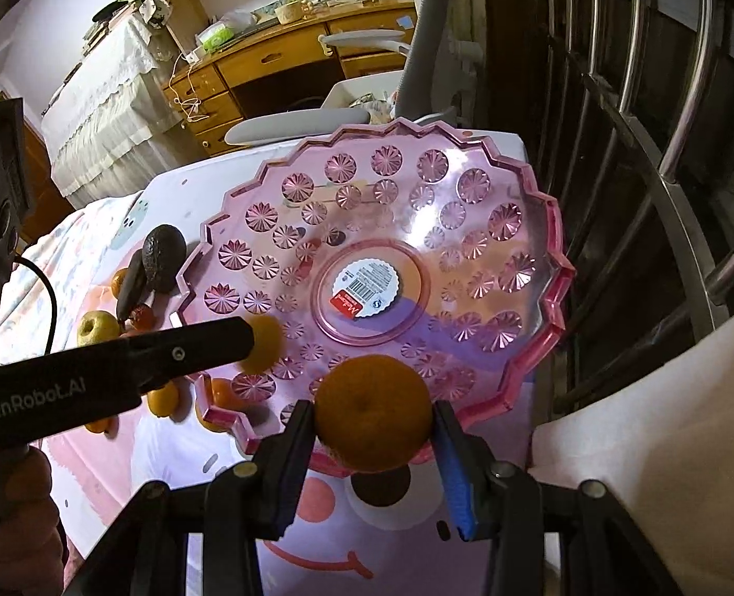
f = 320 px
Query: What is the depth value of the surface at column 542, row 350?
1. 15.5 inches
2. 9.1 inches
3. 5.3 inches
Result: 3. 5.3 inches
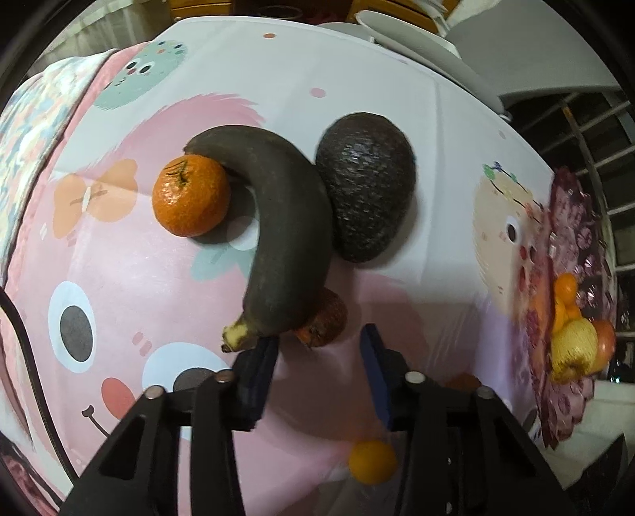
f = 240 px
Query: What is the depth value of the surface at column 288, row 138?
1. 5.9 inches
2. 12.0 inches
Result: 1. 5.9 inches
